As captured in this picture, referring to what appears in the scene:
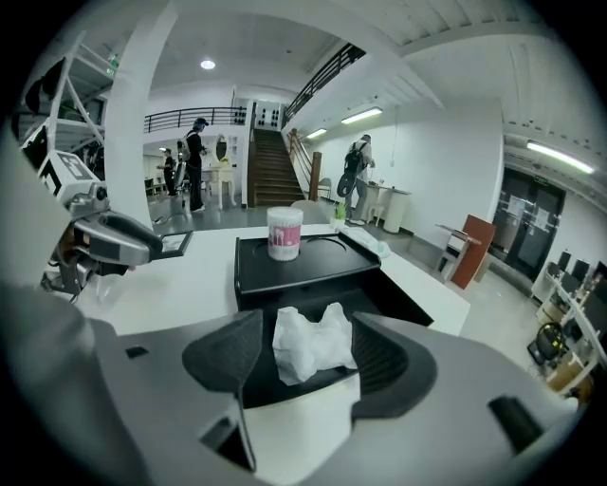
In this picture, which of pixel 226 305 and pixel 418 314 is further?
pixel 226 305

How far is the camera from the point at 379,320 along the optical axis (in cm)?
7.3

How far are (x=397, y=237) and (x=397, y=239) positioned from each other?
0.327 feet

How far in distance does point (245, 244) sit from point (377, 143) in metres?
3.803

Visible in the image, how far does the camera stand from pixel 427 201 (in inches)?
79.70

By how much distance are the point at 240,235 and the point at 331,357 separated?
1.441 feet

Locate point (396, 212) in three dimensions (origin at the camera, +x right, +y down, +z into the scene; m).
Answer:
(1.613, -0.561, 2.279)

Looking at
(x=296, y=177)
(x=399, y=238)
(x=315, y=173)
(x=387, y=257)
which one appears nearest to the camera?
(x=387, y=257)

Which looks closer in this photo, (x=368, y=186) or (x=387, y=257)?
(x=387, y=257)

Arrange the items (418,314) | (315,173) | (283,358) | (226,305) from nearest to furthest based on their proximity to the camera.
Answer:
1. (283,358)
2. (418,314)
3. (226,305)
4. (315,173)

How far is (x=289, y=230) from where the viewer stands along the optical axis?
20.8cm

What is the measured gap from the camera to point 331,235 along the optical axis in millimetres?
346

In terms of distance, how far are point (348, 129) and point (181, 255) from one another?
4.741 metres

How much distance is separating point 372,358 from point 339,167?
4.651 metres

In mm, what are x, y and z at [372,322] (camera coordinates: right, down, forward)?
(38, 45, 72)

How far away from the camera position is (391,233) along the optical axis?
2.401 metres

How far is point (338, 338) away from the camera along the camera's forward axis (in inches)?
6.05

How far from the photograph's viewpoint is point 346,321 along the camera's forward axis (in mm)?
175

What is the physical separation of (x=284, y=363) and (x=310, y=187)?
11.348ft

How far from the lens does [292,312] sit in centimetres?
17.1

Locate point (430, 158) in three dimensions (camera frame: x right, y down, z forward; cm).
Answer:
(216.5, -148.3, 181.9)

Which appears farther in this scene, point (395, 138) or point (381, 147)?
point (381, 147)

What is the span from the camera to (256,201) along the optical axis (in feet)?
10.182
